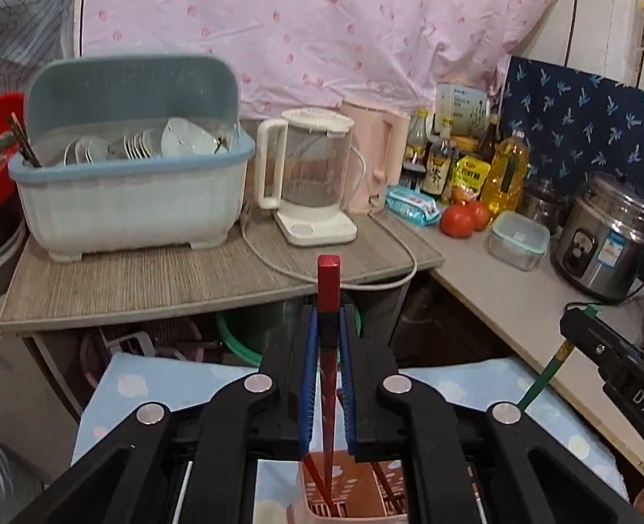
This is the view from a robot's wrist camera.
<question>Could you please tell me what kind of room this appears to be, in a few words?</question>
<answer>A home kitchen</answer>
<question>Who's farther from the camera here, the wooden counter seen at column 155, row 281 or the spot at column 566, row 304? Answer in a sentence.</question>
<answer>It's the spot at column 566, row 304.</answer>
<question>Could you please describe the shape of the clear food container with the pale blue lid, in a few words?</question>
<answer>Rectangular with rounded corners</answer>
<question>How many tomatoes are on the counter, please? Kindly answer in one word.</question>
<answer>Two</answer>
